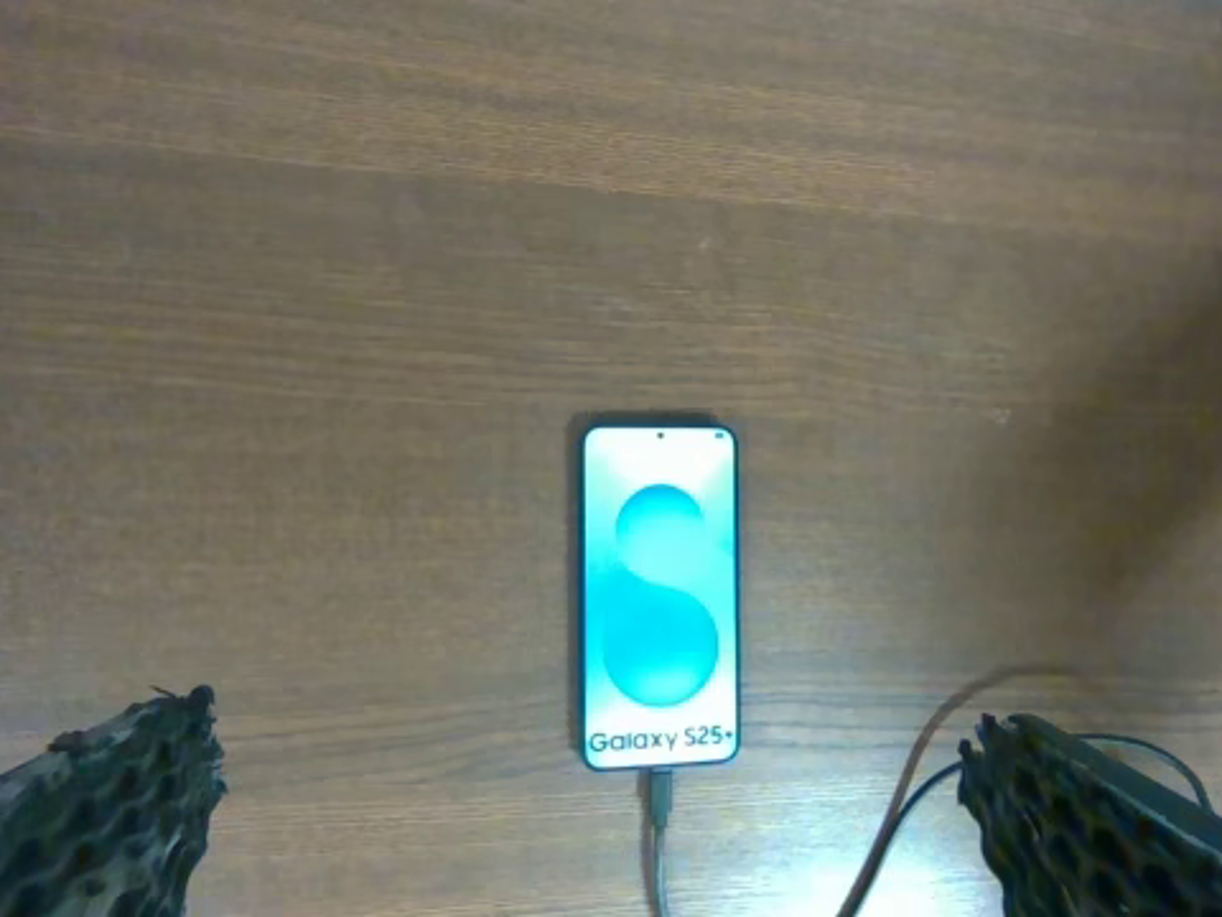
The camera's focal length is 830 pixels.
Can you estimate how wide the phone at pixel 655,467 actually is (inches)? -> 2.9 in
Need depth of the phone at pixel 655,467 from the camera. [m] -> 0.388 m
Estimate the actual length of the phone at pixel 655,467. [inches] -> 6.2 in
